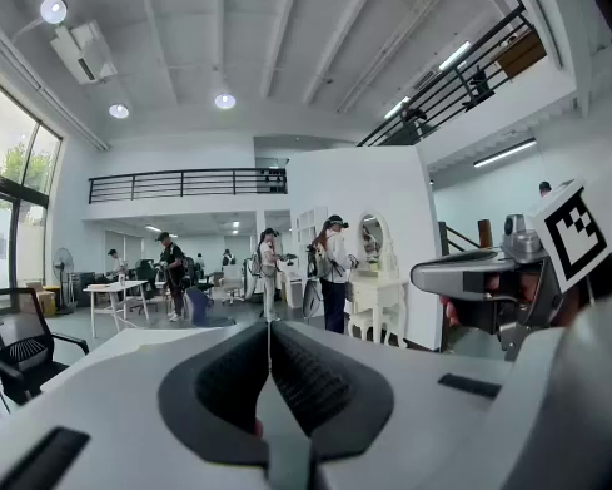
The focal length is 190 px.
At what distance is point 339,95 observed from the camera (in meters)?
5.973

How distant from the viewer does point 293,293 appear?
393.2 cm

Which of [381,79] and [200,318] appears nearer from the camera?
[200,318]

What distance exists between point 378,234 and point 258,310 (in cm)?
282.5

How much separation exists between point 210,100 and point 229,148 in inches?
74.30

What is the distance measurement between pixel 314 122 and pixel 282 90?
1.666 m

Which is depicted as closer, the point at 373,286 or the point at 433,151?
the point at 373,286

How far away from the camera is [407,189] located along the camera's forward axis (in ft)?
6.663

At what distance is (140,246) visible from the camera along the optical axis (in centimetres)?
672.3

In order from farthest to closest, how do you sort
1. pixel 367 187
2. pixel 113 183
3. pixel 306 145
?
pixel 306 145
pixel 113 183
pixel 367 187

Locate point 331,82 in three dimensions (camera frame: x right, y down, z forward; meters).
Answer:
(0.982, -4.957, 4.749)

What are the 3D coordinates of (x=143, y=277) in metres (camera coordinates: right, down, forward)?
(-3.303, 0.757, 3.041)

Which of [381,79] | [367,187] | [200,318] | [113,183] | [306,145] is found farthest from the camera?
[306,145]

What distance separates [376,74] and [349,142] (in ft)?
8.853

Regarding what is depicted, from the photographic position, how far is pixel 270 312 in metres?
3.103

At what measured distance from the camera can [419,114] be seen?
3468 millimetres

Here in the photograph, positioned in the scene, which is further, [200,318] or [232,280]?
[232,280]

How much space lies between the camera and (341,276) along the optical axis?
7.083ft

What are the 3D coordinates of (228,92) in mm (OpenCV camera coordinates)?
(-2319, -4940, 4653)

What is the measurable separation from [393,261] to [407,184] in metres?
0.888

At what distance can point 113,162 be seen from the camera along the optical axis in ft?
12.279

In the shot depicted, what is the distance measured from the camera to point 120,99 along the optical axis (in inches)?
119.81

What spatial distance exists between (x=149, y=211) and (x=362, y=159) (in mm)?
5405
